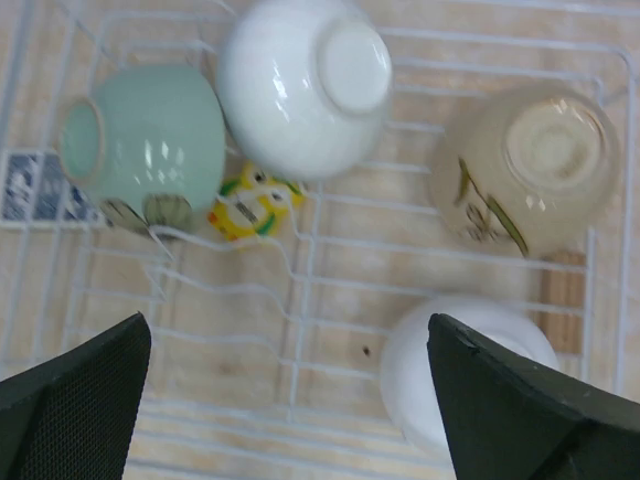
Would turning the camera left swing it away from or toward the pale-green bowl at (146, 137)?
=> Toward
Would turning the camera right reduce the error in centring the upturned tan bowl at (524, 166)?
=> Yes
From the camera's view, which of the two is not the rightmost: the yellow toy at (255, 203) or the blue patterned tile at (45, 189)?
=> The blue patterned tile
If someone accidentally deleted half the image and the blue patterned tile at (45, 189) survived, which half went, right or left?
=> Right
